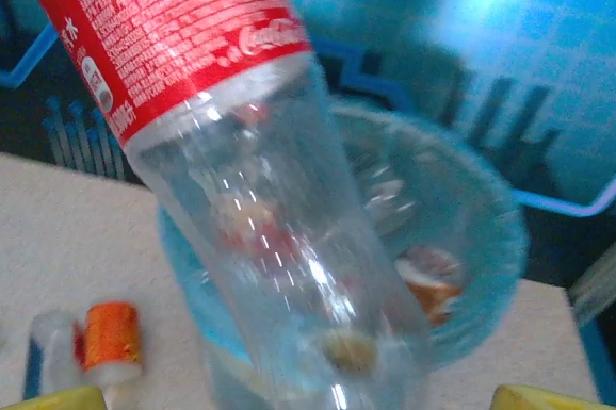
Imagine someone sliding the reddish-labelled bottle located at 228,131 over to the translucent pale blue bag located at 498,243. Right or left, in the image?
Right
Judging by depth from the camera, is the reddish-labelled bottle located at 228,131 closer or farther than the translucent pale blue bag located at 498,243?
Closer
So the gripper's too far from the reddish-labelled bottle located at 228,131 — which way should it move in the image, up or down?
Up
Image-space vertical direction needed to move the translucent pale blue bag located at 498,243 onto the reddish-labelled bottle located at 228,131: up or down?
Up
